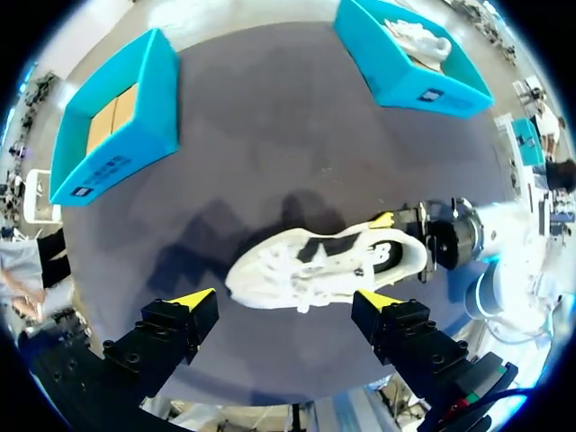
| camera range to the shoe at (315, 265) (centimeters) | 23.0 |
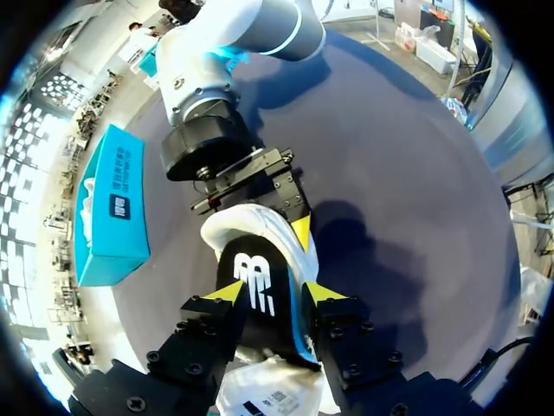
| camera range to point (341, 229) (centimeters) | 20.9 |
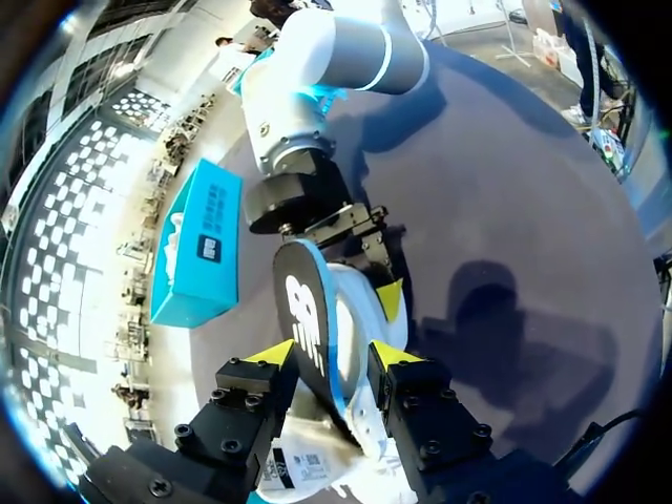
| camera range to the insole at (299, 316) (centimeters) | 13.4 |
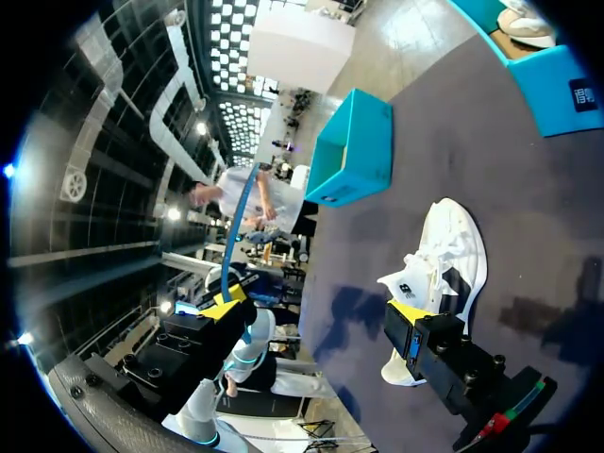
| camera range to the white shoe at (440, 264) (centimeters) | 21.6 |
